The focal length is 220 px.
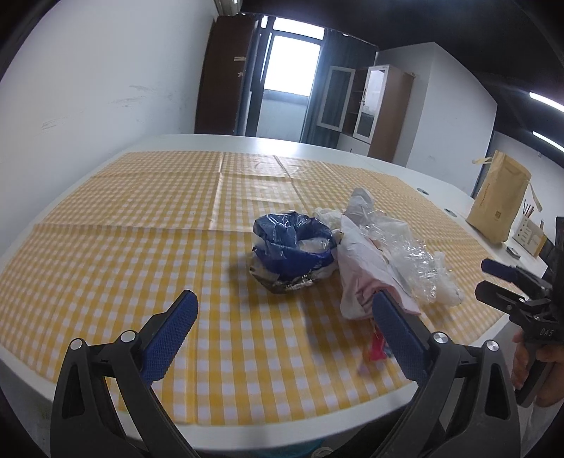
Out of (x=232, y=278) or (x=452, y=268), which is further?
(x=452, y=268)

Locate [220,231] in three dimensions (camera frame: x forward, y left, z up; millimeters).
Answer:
(318, 95, 3)

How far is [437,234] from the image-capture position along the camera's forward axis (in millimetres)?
460

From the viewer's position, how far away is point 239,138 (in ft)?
3.141

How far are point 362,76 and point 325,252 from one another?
3193mm

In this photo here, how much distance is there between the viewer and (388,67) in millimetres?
1672

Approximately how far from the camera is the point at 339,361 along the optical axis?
0.581 feet

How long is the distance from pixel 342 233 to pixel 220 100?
2.269m

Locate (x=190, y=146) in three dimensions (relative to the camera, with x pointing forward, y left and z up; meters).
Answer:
(0.728, 0.354, 0.335)

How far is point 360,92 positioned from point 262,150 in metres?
2.560

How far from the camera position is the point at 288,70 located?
2.723 m

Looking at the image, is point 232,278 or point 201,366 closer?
point 201,366

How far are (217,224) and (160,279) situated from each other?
13.7cm

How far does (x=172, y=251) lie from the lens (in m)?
0.261

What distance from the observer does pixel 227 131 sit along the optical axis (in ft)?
6.953

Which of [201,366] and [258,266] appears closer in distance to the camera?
[201,366]

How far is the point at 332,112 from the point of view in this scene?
2785 millimetres
